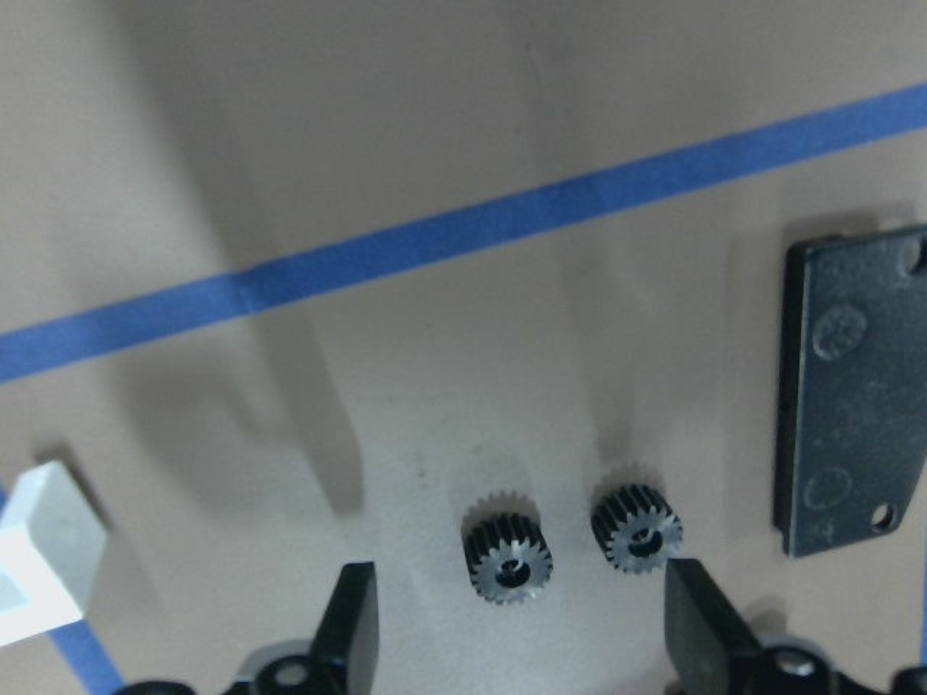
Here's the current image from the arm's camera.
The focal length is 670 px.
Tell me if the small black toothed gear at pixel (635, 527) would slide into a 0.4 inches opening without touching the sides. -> no
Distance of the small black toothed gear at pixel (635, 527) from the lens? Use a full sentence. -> The distance from the camera to the small black toothed gear at pixel (635, 527) is 0.17 metres.
